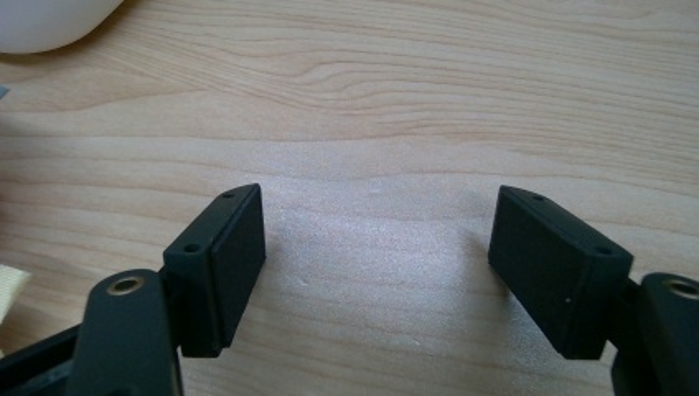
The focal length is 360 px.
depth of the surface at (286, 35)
around 15.0 cm

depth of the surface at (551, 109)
around 13.2 cm

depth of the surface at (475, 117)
around 13.0 cm

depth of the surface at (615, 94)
around 13.6 cm

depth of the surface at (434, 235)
around 10.9 cm

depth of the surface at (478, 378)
around 9.0 cm

